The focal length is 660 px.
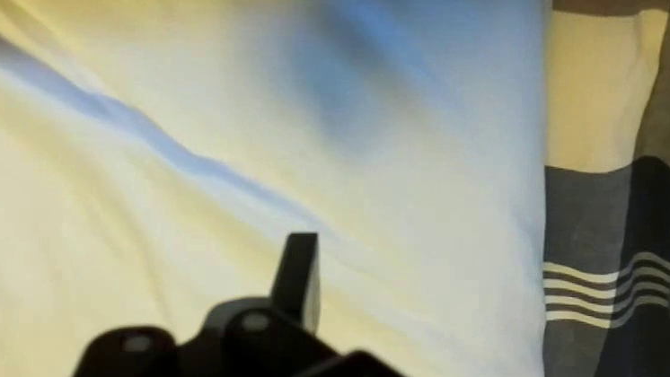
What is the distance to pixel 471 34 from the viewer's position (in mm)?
243

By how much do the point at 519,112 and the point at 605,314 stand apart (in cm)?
15.9

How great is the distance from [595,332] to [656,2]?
0.189 m

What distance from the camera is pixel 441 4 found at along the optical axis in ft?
0.780

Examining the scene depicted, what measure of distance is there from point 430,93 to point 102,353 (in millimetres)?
175

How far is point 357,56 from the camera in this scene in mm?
247

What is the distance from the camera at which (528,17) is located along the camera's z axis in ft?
0.799

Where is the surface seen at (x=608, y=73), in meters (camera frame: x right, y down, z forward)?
(0.117, -0.049, 0.276)

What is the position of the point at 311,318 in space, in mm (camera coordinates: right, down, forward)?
(-5, 27, 135)

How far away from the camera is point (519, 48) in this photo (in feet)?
0.807

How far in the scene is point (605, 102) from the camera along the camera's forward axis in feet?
0.930

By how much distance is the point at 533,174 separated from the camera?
27.4 cm

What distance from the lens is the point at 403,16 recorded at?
0.240m

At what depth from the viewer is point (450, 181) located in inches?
10.68

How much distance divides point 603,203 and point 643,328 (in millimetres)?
98

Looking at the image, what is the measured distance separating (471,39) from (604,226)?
0.452 ft

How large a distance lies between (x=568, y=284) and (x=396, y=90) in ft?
0.530

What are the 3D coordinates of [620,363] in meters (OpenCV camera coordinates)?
(0.167, 0.102, 0.377)
